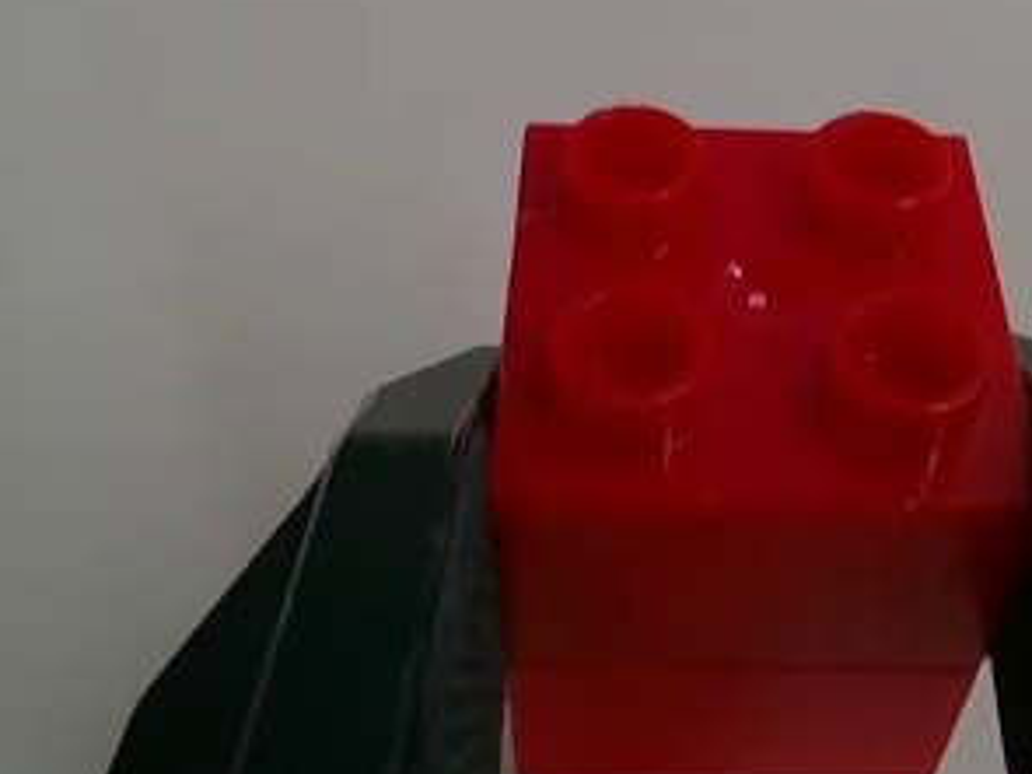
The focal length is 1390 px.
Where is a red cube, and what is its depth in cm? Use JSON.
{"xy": [750, 425], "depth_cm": 7.7}
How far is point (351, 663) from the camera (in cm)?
6.1
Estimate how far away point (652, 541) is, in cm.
7.6
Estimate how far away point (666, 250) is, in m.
0.086
